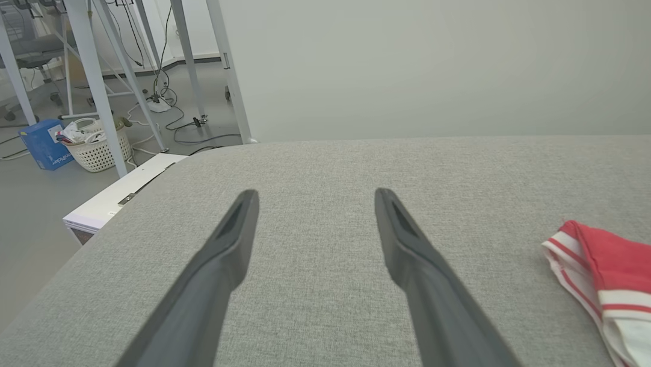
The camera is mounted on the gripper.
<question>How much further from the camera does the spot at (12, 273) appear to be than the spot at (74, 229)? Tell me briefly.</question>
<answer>With the spot at (74, 229) set to zero depth, the spot at (12, 273) sits at 5.4 in.</answer>
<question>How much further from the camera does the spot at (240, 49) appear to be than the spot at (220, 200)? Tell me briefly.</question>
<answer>With the spot at (220, 200) set to zero depth, the spot at (240, 49) sits at 11.2 in.</answer>
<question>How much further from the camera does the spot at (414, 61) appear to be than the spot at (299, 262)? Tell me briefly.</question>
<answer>With the spot at (299, 262) set to zero depth, the spot at (414, 61) sits at 12.7 in.</answer>
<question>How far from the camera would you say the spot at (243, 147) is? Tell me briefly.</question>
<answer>In camera coordinates, the spot at (243, 147) has a depth of 18.9 in.</answer>
